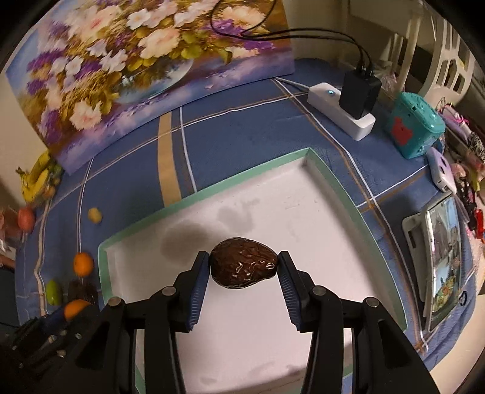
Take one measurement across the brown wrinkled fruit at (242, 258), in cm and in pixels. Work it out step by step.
Real size ~ 3.1 cm
Endpoints: (239, 237), (247, 286)
Size in the image = sqrt((247 - 239)**2 + (286 - 237)**2) = 50 px
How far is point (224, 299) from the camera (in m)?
0.17
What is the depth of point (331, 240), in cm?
17.4
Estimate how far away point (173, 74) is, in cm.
25.4
